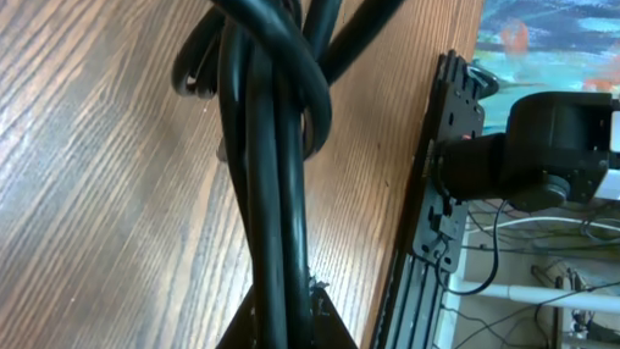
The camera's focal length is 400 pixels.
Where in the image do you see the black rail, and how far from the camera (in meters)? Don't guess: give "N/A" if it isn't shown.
column 403, row 321, 0.377 m
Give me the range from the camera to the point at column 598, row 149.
0.292 m.
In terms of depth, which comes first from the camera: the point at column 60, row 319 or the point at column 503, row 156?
The point at column 60, row 319.
